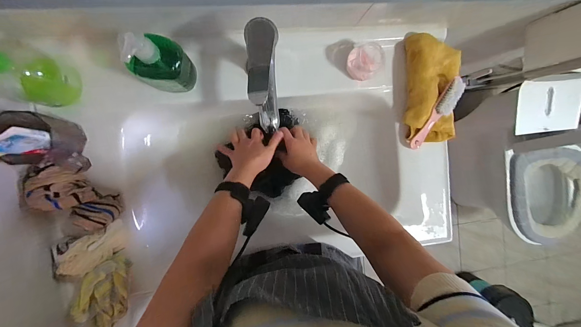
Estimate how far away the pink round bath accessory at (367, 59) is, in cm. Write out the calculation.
Opposite edges: (365, 42), (365, 80)
Actual size ≈ 7.7 cm
Size in the image = 80 - 42 = 38 px
Focal length ≈ 250 px
Depth = focal length * actual size / size in the image = 250 * 7.7 / 38 = 50.7 cm
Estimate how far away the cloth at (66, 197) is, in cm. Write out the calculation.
Opposite edges: (23, 176), (119, 217)
Actual size ≈ 17.9 cm
Size in the image = sqrt((119 - 23)^2 + (217 - 176)^2) = 104 px
Depth = focal length * actual size / size in the image = 250 * 17.9 / 104 = 43.0 cm
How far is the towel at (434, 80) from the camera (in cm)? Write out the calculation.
Opposite edges: (418, 32), (418, 147)
Actual size ≈ 24.2 cm
Size in the image = 147 - 32 = 115 px
Depth = focal length * actual size / size in the image = 250 * 24.2 / 115 = 52.6 cm
